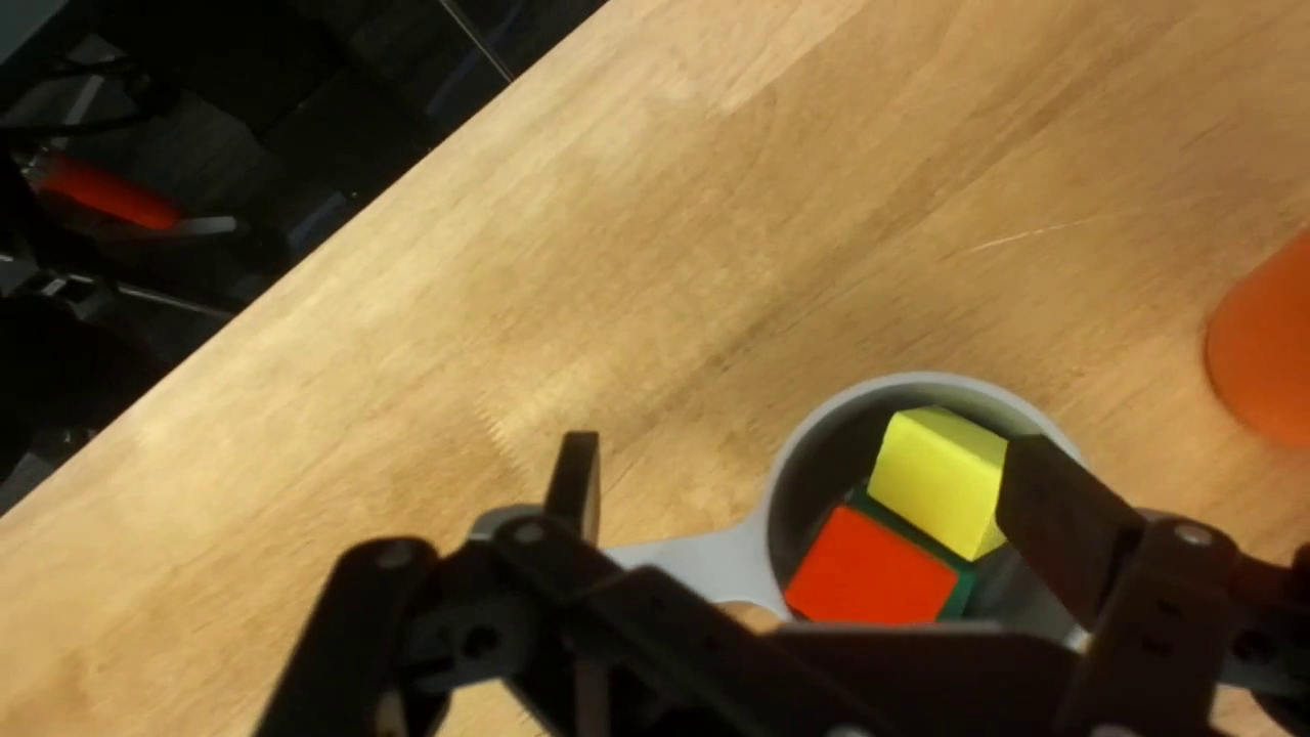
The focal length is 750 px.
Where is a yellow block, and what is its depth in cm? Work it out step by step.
Pixel: (934, 482)
Edge pixels: (923, 531), (974, 424)
Size in pixels = sqrt((974 - 923)^2 + (531 - 424)^2) = 119 px
True size: about 3.3 cm
Depth = focal length * true size / size in pixels = 750 * 3.3 / 119 = 20.8 cm
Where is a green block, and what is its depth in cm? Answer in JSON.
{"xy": [862, 503], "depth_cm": 22.3}
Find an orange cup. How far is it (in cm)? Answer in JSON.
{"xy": [1257, 341], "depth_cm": 20.1}
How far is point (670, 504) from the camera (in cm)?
27.0
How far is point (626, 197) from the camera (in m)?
0.288
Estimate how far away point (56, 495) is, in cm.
32.9
